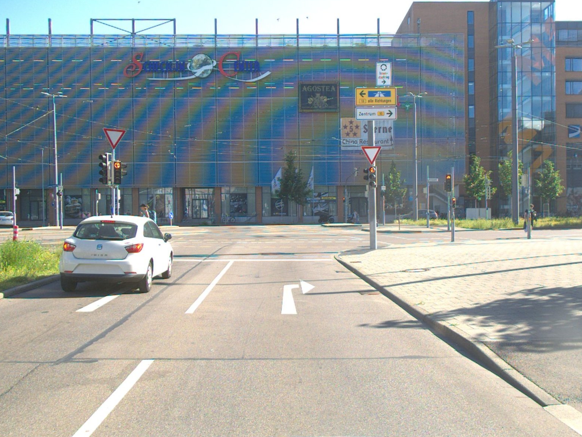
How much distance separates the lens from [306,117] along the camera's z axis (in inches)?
3086

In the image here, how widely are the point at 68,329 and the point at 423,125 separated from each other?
244 feet

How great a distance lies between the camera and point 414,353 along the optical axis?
6.76 meters

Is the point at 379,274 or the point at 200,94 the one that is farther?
the point at 200,94

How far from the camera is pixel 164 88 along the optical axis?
78.5 meters

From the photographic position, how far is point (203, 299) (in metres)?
11.1

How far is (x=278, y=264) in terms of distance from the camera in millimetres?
18226

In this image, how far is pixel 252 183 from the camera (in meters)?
78.5

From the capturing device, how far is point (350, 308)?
1014 centimetres

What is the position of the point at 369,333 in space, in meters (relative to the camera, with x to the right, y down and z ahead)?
(1.07, 1.48, 8.10)

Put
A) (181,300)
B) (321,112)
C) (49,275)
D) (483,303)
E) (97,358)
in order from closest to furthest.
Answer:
(97,358) → (483,303) → (181,300) → (49,275) → (321,112)

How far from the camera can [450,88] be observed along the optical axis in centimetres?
7806

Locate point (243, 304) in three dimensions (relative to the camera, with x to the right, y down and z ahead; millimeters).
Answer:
(-823, 1431, 10515)

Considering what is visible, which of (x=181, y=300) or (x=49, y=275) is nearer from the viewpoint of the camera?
(x=181, y=300)

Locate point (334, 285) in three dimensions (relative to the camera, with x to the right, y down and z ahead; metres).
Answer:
(0.95, 1.41, 13.11)

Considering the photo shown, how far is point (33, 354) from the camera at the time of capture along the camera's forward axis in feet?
22.3

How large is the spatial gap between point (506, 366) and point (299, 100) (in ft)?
242

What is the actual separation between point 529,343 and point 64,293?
8.52m

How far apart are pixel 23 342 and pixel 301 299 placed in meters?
5.02

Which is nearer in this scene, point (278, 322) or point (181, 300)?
point (278, 322)

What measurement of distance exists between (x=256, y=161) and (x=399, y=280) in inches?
2607

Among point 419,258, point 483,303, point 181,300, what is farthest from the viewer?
point 419,258

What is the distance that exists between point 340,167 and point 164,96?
2447 cm
